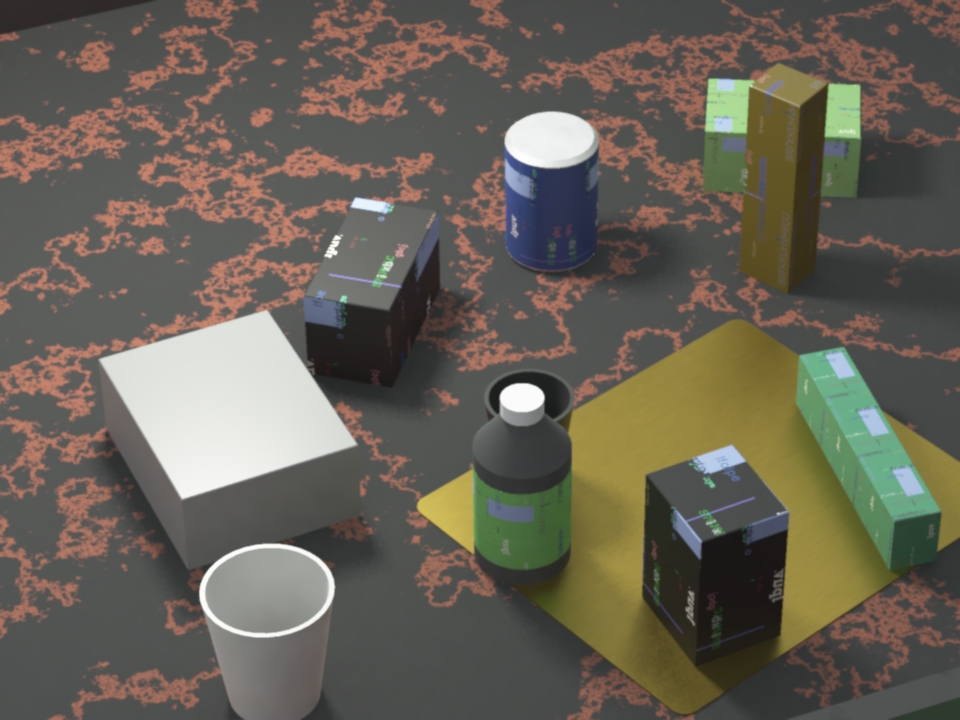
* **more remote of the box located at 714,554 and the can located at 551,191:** the can
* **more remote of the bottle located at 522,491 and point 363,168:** point 363,168
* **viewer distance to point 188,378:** 7.5 ft
